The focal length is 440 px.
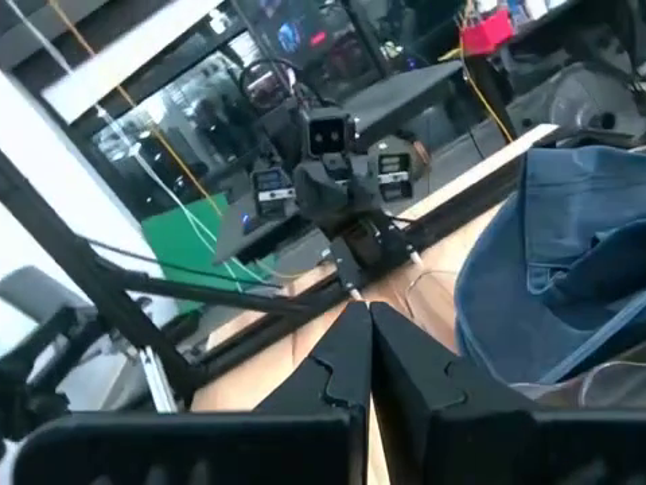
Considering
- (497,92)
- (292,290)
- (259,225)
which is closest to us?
(292,290)

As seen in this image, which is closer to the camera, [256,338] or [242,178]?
[256,338]

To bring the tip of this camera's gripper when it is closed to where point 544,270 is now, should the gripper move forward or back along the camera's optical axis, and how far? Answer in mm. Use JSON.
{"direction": "forward", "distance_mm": 245}

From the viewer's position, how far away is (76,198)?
11.112ft

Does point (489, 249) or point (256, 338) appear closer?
point (489, 249)

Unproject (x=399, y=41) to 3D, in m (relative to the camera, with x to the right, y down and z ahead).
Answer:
(0.635, -1.674, 3.622)

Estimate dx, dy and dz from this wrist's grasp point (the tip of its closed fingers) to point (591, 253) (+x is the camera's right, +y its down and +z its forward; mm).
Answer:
(185, -10, 208)

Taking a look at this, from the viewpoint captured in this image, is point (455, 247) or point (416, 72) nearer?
point (455, 247)

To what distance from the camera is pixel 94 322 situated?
36.13 inches

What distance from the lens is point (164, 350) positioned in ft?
2.31

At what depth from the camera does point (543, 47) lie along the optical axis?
8.674 feet

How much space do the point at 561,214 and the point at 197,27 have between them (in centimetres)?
366.5

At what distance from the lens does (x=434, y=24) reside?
358.4 cm

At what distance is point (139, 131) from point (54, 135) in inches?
24.42

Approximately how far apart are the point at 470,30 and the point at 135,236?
295.7 cm

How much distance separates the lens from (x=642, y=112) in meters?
1.89

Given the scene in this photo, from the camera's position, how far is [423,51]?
3.66m

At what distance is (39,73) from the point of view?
3.36 m

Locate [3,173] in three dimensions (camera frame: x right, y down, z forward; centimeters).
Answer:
(-42.9, -9.3, 59.0)

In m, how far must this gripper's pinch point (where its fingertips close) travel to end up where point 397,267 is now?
0.58

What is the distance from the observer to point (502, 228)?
375 millimetres

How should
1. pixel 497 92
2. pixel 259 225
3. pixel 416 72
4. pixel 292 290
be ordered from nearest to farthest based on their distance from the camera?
pixel 292 290
pixel 259 225
pixel 416 72
pixel 497 92

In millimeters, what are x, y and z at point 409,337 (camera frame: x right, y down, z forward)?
(17, 18, 83)

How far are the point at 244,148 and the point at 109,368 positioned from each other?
207.5 centimetres

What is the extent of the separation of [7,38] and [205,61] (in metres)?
1.38

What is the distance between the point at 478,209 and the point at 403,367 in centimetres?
66.1

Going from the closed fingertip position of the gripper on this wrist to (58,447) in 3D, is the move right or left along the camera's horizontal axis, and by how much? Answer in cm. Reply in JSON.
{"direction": "left", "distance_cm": 3.4}
